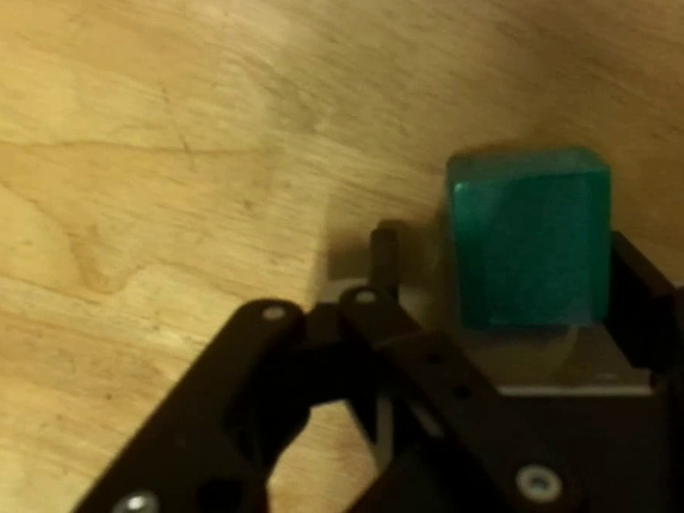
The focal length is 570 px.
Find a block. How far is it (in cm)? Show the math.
Location: (533, 248)
Opposite edges: (451, 246), (611, 235)
Span in pixels = √((611 − 451)² + (246 − 235)²) = 160 px
Actual span ≈ 3.9 cm
Distance = focal length × actual span / span in pixels = 570 × 3.9 / 160 = 13.9 cm
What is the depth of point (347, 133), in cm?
15.9
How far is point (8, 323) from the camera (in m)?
0.189
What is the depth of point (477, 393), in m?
0.086
